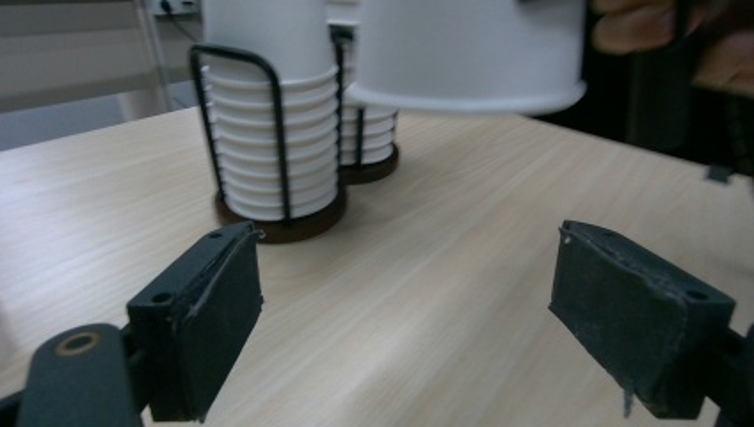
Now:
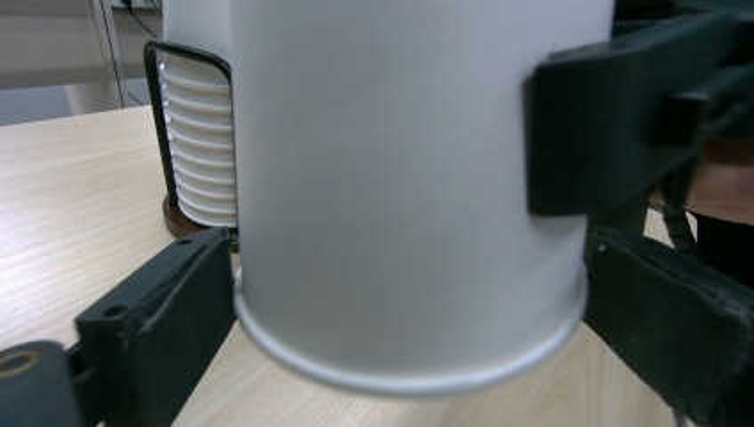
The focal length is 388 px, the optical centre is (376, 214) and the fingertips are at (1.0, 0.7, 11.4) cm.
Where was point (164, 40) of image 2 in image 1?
[206, 43]
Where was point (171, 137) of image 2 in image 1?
[218, 136]
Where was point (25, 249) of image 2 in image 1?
[96, 248]
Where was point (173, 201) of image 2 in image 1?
[222, 198]
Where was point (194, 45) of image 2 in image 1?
[235, 45]
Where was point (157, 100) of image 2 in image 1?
[201, 101]
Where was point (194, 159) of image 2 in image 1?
[241, 156]
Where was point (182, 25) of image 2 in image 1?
[222, 27]
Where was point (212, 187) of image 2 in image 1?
[260, 182]
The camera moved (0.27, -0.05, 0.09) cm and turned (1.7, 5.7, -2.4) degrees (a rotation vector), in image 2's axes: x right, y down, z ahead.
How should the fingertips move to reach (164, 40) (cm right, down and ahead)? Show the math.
In image 1: (206, 43)
Lens distortion: small
Corrected for the turn = (206, 43) rotated by (-1.7, -5.7, 2.4) degrees = (168, 41)
Shift in x = 168 - 164 = 4 px, too small to triangulate
Depth ≈ 21.7 cm
Right of the camera ≈ -12.0 cm
Down from the camera ≈ -9.9 cm
Offset = (right, down, depth) - fingertips = (-12.0, -9.9, 21.7) - (1.0, 0.7, 11.4) = (-13.0, -10.6, 10.3) cm
Between the fingers? no
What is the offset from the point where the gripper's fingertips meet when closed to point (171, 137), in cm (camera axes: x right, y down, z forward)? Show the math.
In image 1: (218, 136)
Lens distortion: small
Corrected for the turn = (218, 136) rotated by (-1.7, -5.7, 2.4) degrees = (175, 137)
Shift in x = 175 - 171 = 4 px, too small to triangulate
Depth ≈ 25.5 cm
Right of the camera = (x - centre x) * depth / focal length = (171 - 376) * 25.5 / 388 = -13.5 cm
Down from the camera = (y - centre y) * depth / focal length = (137 - 214) * 25.5 / 388 = -5.1 cm
Offset = (right, down, depth) - fingertips = (-13.5, -5.1, 25.5) - (1.0, 0.7, 11.4) = (-14.5, -5.8, 14.1) cm
Between the fingers? no
